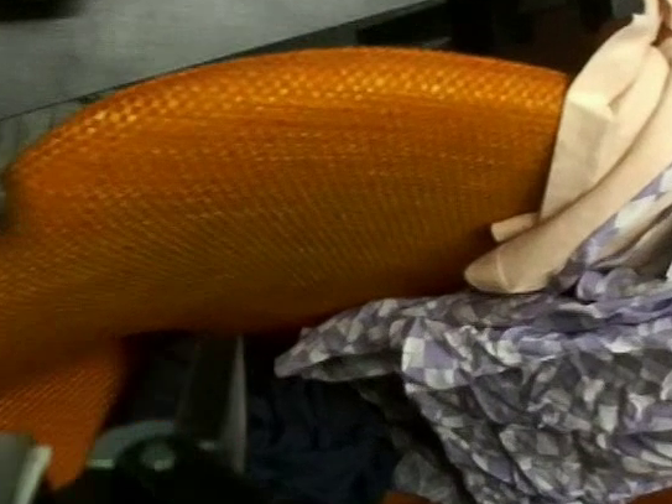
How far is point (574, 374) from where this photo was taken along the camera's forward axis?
486 millimetres

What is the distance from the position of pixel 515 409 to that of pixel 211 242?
0.222 metres

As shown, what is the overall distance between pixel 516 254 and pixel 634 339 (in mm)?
74

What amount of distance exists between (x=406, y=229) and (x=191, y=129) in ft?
0.452

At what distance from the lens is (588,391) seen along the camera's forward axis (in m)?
0.490

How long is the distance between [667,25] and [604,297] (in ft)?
0.421

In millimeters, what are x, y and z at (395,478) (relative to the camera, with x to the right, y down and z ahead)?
(45, 170, 678)

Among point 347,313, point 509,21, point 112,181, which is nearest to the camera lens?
point 112,181

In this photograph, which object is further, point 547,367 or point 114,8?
point 547,367

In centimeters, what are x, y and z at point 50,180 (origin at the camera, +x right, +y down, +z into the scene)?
(-10.5, -2.6, 33.3)

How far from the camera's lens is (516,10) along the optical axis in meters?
0.423

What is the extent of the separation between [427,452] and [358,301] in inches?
7.18

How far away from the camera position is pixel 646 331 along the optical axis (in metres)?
0.441

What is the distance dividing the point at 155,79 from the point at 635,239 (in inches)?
8.80

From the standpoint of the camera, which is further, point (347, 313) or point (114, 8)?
point (347, 313)

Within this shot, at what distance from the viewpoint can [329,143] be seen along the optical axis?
0.355 m

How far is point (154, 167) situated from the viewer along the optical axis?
0.339 metres

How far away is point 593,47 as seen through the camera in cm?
39.8

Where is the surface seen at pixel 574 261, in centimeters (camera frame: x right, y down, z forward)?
(11.1, 0.5, 42.4)

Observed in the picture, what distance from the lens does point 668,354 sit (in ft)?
1.474

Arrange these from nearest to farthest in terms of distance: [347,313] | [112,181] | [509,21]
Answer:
[112,181]
[509,21]
[347,313]

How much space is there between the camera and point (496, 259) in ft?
1.467
